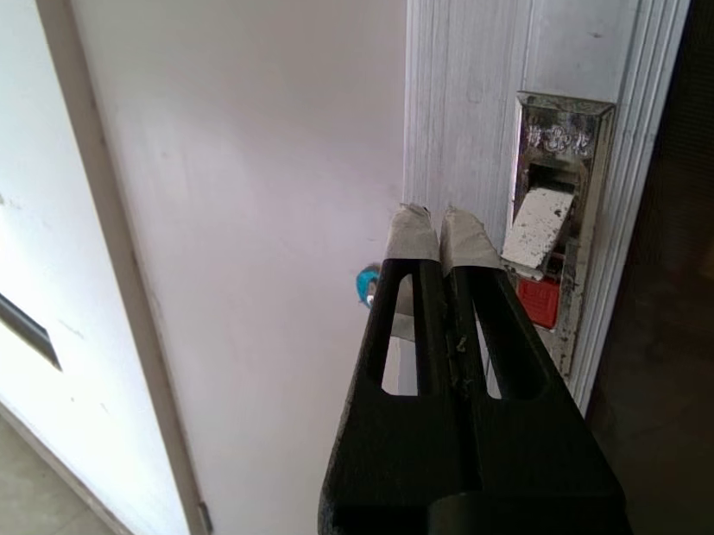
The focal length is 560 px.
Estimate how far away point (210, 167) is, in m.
0.686
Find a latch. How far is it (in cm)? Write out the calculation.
Location: (553, 232)
Edges: (517, 270), (553, 189)
Size in the image = √((553 - 517)² + (270 - 189)²) = 89 px
Real size ≈ 2.8 cm
Distance = focal length · real size / size in the image = 560 · 2.8 / 89 = 17.6 cm
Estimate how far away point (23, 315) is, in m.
1.599
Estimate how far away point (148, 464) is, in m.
1.200
